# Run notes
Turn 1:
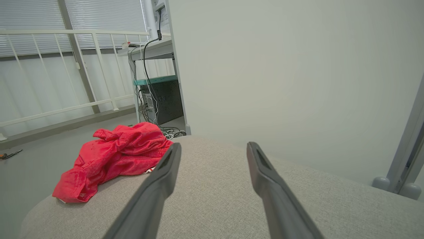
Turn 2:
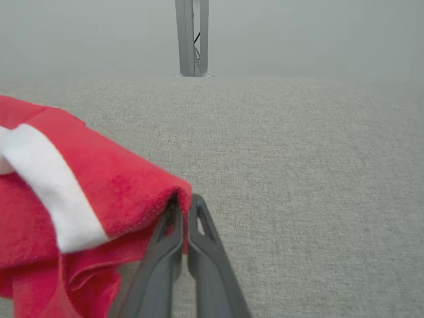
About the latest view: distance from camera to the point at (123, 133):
23.3 centimeters
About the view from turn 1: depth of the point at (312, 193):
28.1 centimeters
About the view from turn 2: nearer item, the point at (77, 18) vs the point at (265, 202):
the point at (265, 202)
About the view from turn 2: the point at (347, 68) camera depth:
62.9 centimeters
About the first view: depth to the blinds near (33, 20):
163.7 centimeters
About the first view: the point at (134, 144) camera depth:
36.0 centimeters
